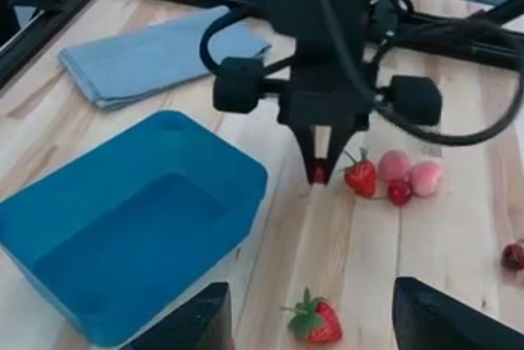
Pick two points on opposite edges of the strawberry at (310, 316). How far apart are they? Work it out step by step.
Actual size ≈ 3.7 cm
Edges: (299, 301), (329, 341)
Size in the image = √((329 − 299)² + (341 − 301)²) = 50 px
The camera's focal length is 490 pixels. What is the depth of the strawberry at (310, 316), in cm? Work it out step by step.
Distance from the camera = focal length × actual size ÷ size in the image = 490 × 3.7 ÷ 50 = 36.3 cm
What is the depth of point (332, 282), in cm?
41.4
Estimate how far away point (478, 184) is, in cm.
50.9
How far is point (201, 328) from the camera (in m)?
0.08
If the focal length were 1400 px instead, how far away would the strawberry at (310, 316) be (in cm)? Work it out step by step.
Distance from the camera = focal length × actual size ÷ size in the image = 1400 × 3.7 ÷ 50 = 103.6 cm
